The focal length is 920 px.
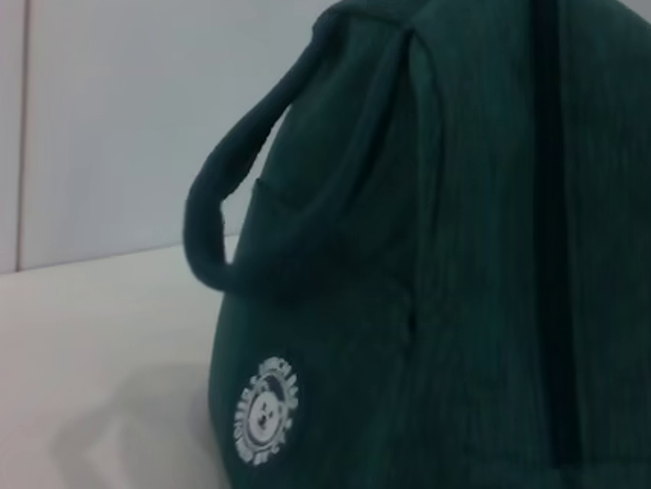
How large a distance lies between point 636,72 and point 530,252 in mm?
64

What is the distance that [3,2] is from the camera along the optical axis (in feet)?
1.637

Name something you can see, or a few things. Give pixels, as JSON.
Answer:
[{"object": "round white logo", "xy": [266, 410]}]

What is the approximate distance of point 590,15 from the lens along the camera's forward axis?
28.6 centimetres

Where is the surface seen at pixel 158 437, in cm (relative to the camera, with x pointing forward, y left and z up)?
(39.5, 7.0, -8.2)

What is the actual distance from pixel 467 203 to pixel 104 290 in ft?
1.083

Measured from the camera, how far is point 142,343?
48.4cm

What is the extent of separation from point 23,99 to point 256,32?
18.5cm

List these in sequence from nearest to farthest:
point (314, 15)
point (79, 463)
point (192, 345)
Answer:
1. point (79, 463)
2. point (192, 345)
3. point (314, 15)

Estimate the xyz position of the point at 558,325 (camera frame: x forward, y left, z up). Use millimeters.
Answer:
(277, -70, -24)

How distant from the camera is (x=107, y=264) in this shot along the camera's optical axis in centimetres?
59.6

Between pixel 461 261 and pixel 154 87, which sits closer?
pixel 461 261

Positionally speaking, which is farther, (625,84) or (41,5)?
(41,5)

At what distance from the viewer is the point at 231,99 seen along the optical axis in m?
0.651

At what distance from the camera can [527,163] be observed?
0.279m

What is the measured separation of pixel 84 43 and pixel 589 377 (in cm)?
38.1

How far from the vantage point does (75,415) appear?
0.402 metres

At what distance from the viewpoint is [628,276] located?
278 mm
